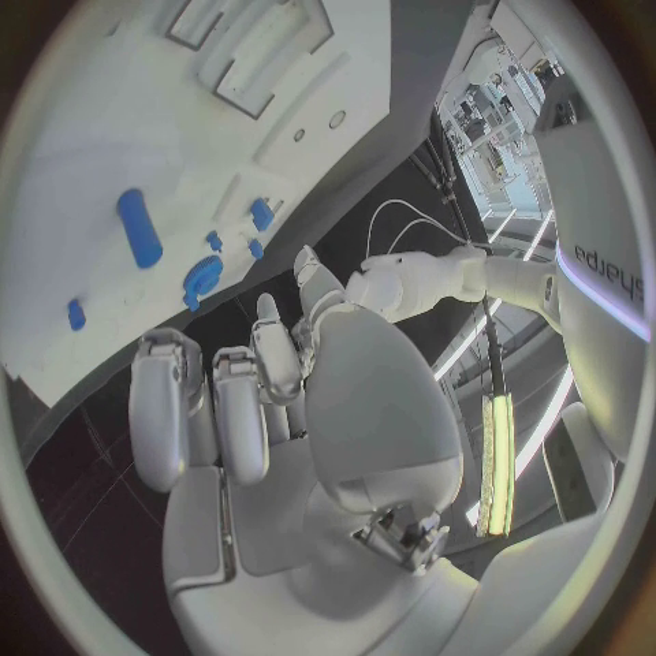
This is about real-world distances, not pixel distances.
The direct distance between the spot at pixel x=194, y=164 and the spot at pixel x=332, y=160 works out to 207 millimeters.
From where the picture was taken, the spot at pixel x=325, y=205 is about 415 millimeters away.
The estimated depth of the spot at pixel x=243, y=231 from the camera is 236 millimeters.
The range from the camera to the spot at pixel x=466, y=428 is 1878 millimeters.
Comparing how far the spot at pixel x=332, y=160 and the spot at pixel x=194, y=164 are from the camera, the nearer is the spot at pixel x=194, y=164.
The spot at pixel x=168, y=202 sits 96 millimeters from the camera.
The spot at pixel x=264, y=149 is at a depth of 131 millimeters.
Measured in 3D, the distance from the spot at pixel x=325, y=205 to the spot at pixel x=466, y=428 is 2753 millimeters.
